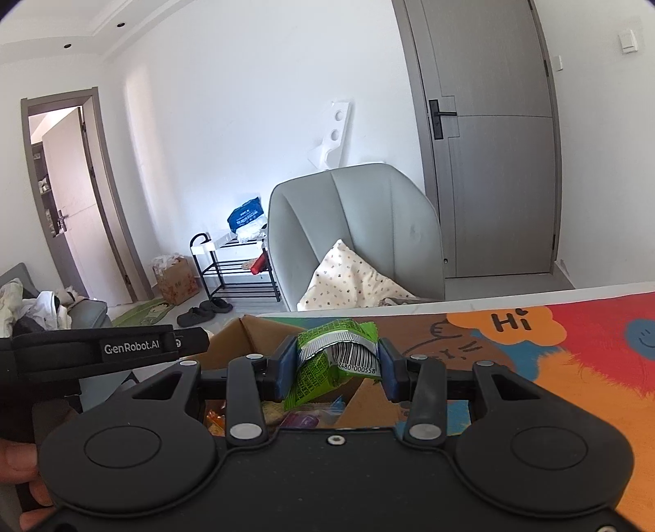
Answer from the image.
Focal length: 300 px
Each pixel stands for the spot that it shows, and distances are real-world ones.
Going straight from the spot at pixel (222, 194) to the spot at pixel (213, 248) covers 0.39 meters.
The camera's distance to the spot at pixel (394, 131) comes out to 1.54 meters.
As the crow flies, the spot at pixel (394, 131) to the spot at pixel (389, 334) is 1.46 meters.
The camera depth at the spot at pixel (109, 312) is 2.32 meters.
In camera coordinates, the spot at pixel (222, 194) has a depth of 1.98 meters.
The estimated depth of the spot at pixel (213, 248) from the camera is 1.90 meters.
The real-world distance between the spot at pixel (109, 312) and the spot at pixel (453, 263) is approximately 2.99 meters.
